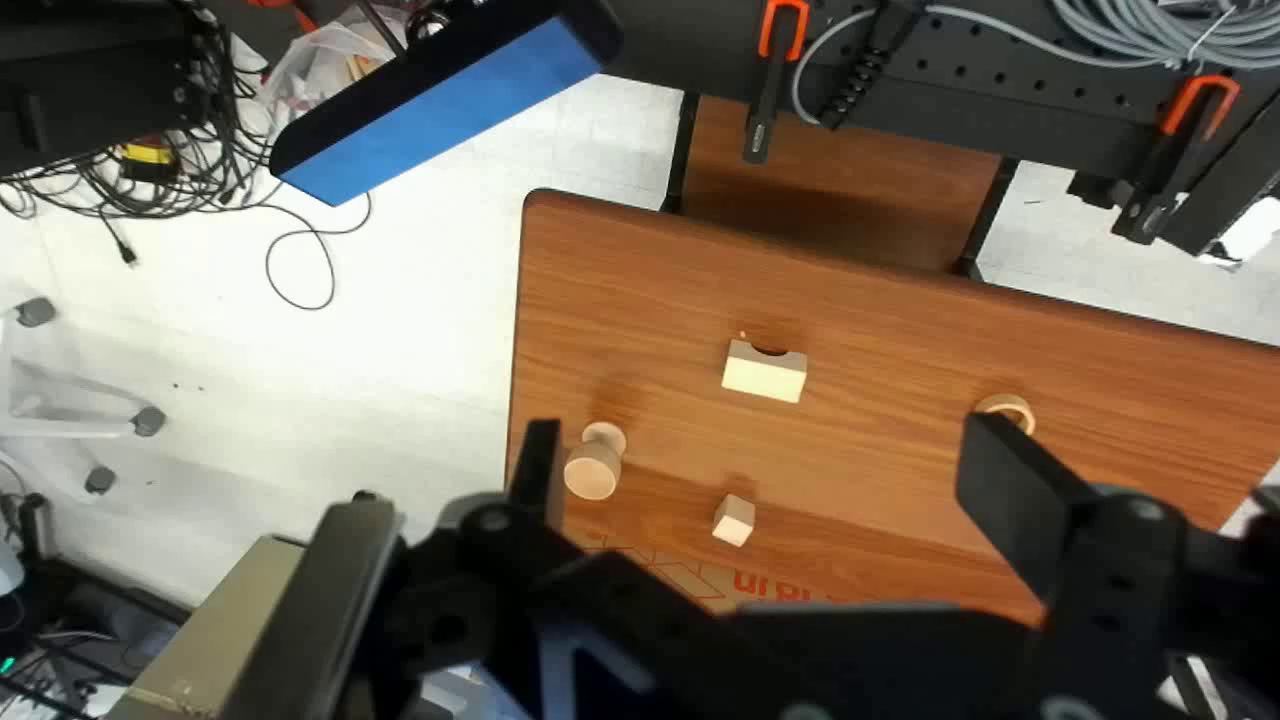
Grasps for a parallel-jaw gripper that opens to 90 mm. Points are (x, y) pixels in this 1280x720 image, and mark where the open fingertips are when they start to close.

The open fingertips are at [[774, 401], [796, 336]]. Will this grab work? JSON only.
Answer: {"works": true}

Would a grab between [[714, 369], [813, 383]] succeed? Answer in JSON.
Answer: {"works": true}

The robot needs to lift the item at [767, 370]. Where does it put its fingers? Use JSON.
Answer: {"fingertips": [[749, 401], [786, 327]]}

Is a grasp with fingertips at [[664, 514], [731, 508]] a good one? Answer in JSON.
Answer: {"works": false, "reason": "finger_hits_object"}

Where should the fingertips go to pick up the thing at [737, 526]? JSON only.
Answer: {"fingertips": [[710, 502], [760, 522]]}

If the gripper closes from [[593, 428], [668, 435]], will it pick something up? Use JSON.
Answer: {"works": false, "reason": "finger_hits_object"}

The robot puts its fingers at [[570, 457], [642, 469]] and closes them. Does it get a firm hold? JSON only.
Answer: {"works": true}

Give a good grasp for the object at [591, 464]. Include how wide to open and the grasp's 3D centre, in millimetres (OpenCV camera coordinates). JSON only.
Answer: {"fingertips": [[562, 461], [647, 454]], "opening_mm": 83, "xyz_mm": [-33, 88, 665]}

